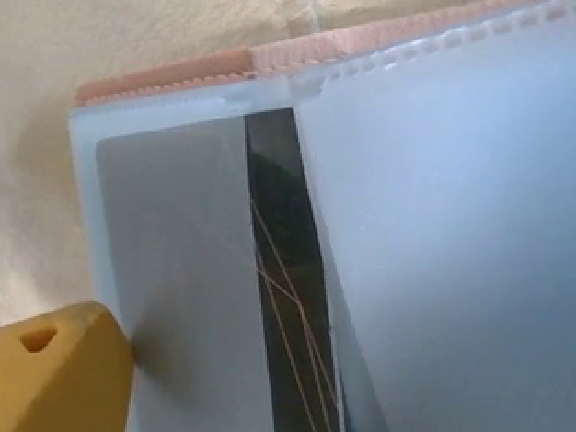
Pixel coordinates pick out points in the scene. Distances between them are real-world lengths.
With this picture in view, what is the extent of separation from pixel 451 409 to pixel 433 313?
1.1 cm

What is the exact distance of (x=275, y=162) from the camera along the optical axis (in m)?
0.094

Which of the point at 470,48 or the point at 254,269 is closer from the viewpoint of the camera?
the point at 470,48

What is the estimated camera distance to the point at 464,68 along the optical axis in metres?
0.071

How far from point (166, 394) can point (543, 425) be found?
0.072m

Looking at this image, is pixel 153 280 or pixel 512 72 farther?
pixel 153 280

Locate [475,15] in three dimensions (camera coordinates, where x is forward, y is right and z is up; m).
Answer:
(0.077, 0.020, 0.021)

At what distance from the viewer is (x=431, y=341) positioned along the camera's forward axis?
3.10 inches

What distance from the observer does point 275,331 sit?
9.9 centimetres

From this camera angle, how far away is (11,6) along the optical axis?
0.551 ft

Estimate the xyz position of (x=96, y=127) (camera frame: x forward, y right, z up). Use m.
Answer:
(0.128, -0.033, 0.015)

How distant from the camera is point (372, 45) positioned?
0.089 meters

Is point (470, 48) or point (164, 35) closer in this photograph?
point (470, 48)

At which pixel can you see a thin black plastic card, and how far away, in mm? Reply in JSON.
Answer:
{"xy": [293, 318], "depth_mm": 96}

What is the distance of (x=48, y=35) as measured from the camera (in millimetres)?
157

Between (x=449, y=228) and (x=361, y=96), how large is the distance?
0.71 inches

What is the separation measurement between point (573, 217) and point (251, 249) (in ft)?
0.156

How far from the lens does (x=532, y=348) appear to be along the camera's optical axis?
0.227ft
